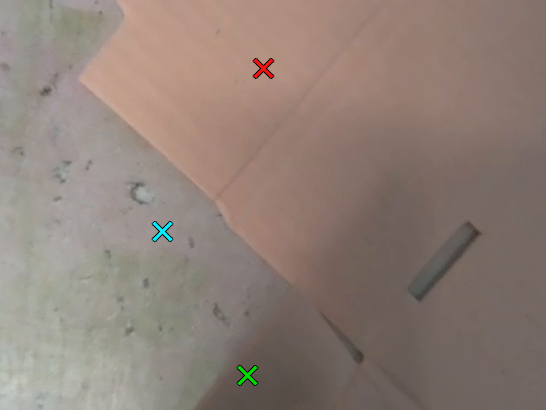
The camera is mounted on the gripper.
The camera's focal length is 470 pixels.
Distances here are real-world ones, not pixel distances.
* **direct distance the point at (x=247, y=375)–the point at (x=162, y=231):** 3.7 cm
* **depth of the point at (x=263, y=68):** 10.2 cm
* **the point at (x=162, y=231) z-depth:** 10.7 cm
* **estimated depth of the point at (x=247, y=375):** 11.1 cm
